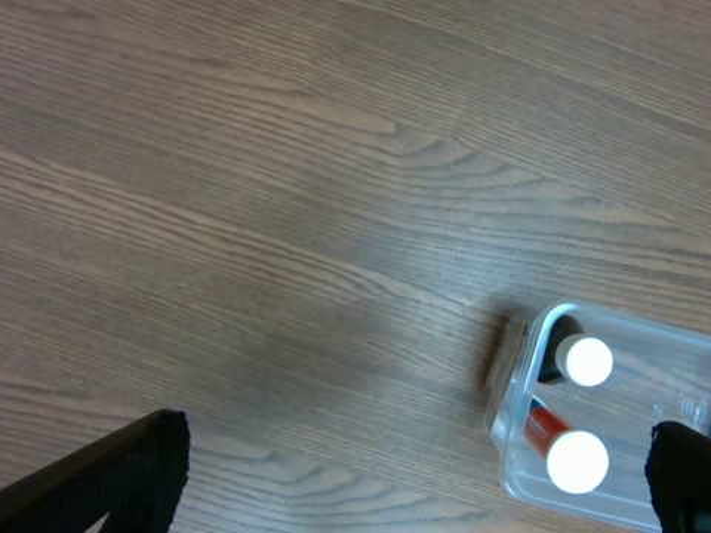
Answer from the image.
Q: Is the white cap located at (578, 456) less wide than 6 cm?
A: yes
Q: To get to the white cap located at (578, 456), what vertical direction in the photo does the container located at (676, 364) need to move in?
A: down
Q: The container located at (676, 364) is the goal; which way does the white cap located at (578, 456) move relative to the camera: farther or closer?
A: farther
